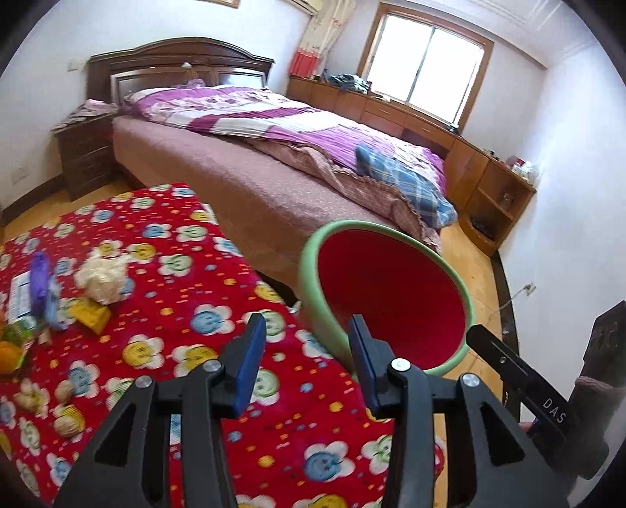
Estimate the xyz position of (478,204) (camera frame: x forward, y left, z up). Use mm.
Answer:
(1980, -1722, 547)

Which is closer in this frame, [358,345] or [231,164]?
[358,345]

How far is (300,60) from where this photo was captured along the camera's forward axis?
243.3 cm

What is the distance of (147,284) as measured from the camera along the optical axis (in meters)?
0.212

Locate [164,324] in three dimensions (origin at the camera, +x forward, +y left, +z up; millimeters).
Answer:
(187, 134, -61)

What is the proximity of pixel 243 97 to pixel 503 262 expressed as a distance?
2.563 meters

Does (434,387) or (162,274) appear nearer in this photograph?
(434,387)

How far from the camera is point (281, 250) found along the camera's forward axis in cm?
69.9

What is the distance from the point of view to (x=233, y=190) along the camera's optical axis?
695 millimetres

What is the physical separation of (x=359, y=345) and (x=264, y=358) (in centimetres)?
12.8

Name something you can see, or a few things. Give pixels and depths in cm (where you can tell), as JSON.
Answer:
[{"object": "bed", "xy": [273, 156], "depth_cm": 81.9}, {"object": "red flowered cloth", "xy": [187, 297], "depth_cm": 21.5}, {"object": "dark nightstand", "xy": [84, 156]}, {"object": "purple wrapper", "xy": [41, 285]}, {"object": "crumpled white tissue", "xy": [102, 275]}, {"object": "yellow wrapper", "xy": [92, 314]}]

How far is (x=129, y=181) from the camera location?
1.156m

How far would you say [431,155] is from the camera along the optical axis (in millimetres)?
1621

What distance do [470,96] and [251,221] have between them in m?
3.128

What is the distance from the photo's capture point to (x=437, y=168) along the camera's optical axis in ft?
4.305

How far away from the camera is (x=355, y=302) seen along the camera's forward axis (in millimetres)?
441

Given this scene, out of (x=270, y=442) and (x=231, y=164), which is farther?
(x=231, y=164)

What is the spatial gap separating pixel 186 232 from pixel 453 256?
1.831 metres
